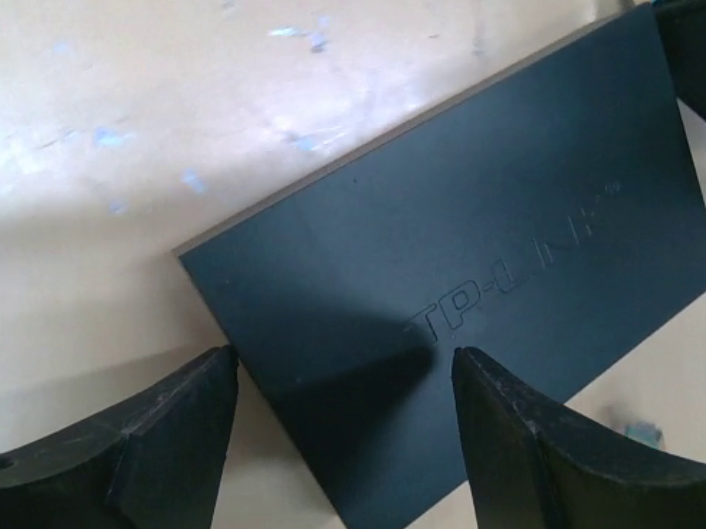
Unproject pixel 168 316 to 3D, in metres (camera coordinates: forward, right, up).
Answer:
(0.153, -0.050, -0.014)

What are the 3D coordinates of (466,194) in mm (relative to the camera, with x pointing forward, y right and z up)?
(153, 31, 19)

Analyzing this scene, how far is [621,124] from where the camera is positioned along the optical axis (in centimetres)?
17.0

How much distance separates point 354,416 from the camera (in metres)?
0.146

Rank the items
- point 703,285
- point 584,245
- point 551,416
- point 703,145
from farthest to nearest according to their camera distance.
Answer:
1. point 703,145
2. point 703,285
3. point 584,245
4. point 551,416

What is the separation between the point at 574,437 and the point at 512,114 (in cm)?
10.0

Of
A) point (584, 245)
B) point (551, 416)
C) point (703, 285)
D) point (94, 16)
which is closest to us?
point (551, 416)

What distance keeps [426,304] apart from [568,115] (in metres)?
0.069

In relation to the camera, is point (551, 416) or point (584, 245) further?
point (584, 245)

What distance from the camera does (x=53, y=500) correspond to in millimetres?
64

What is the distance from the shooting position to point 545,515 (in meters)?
0.074

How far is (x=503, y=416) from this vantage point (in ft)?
0.317

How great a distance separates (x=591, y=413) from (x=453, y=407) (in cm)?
8.6

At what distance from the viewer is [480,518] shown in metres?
0.118

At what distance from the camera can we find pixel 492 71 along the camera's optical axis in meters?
0.183

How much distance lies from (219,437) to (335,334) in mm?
38

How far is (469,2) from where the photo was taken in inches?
7.00

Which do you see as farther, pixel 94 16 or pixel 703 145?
pixel 703 145

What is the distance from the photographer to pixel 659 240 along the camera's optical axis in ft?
0.592

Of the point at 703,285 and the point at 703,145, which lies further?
the point at 703,145

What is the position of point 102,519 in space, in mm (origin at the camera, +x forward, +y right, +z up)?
(76, -34, -35)

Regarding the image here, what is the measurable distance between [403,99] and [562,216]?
0.059 m

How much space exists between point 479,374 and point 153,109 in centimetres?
10.5
